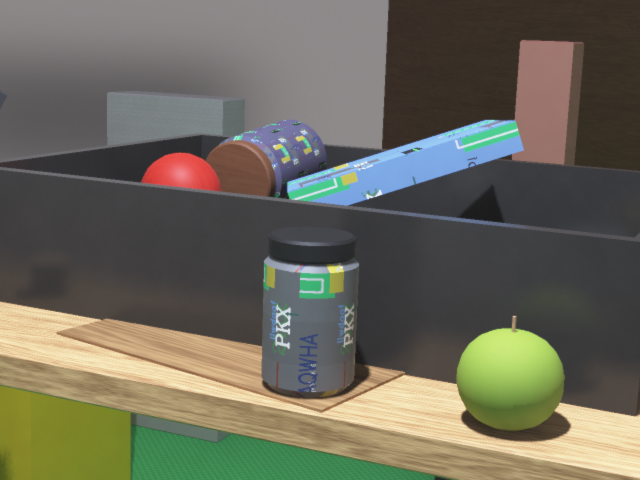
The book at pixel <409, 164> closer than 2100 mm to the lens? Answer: yes
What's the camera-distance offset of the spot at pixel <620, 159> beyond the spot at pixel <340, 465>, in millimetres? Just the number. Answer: 1983
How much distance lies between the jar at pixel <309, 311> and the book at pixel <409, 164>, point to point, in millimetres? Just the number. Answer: 263
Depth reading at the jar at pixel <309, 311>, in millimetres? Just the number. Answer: 696
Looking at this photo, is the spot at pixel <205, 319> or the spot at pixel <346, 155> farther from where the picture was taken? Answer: spot at pixel <346, 155>
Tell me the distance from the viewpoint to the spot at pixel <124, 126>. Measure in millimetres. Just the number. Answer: 2938
